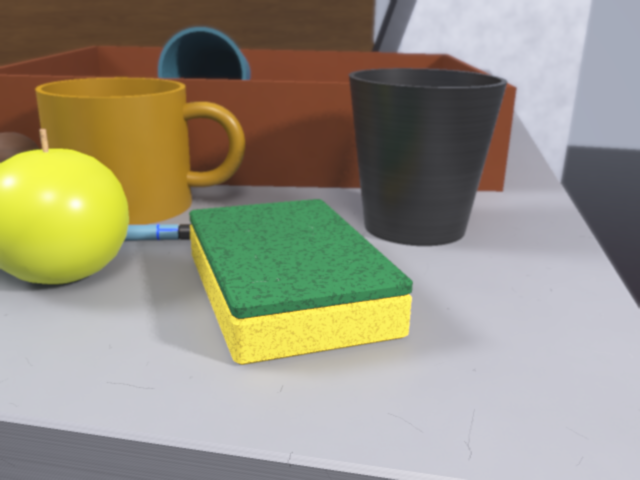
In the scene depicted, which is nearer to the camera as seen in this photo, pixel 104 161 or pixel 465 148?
pixel 465 148

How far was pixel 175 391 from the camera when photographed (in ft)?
0.722

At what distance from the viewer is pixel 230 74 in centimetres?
58.2

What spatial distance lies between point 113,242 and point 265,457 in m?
0.141

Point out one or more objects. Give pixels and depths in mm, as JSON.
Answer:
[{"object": "mug", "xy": [137, 138], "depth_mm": 356}]

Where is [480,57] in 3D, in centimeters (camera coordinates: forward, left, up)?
(161.9, -41.7, 47.4)

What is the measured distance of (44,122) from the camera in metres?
0.360

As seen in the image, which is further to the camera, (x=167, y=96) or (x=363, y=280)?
(x=167, y=96)

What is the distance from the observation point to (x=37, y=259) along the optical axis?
0.884ft

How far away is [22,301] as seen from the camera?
11.05 inches

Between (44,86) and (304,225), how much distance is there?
0.196 meters

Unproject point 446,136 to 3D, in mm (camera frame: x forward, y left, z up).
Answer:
(321, -65, 53)

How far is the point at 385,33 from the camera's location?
706mm

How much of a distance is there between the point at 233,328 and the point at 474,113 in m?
0.173

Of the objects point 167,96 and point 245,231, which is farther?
point 167,96

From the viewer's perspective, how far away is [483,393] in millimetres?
223

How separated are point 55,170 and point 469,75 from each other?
0.239 m

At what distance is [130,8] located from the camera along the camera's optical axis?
12.297 ft
